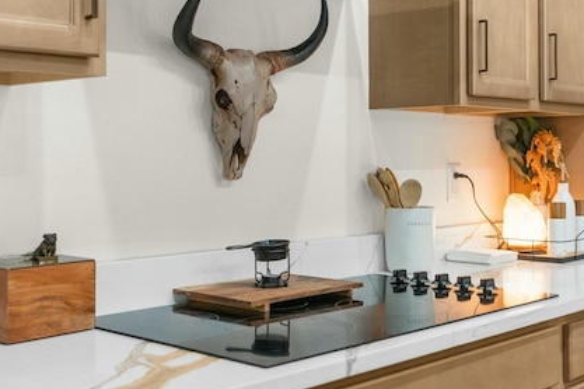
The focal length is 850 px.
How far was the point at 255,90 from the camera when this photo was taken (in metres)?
2.11

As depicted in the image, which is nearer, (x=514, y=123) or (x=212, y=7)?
(x=212, y=7)

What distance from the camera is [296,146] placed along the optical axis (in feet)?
7.55

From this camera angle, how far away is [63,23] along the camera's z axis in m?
1.42

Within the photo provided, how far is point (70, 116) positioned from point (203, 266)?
47cm

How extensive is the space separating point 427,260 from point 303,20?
76cm

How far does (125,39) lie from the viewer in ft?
6.31

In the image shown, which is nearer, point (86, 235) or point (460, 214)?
point (86, 235)

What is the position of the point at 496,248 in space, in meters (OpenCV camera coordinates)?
(0.70, 0.19, 2.90)

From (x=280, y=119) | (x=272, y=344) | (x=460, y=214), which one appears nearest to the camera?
(x=272, y=344)

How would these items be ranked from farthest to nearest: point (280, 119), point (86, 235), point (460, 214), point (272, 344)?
point (460, 214) → point (280, 119) → point (86, 235) → point (272, 344)

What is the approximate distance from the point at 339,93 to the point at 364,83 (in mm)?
118

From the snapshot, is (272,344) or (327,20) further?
(327,20)

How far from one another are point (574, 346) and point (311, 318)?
2.34ft

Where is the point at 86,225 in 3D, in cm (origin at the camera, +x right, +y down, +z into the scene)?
(-45, 7, 186)

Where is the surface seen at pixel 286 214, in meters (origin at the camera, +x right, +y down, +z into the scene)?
(-0.01, 0.05, 2.28)

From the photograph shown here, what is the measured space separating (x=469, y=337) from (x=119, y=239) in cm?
80

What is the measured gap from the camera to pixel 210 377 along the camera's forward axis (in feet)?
4.26

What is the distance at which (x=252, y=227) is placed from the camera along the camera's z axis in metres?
2.20

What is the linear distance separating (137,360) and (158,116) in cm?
73

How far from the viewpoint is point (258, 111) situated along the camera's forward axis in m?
2.13

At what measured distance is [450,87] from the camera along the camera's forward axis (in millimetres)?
2322

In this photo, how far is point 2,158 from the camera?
5.66ft
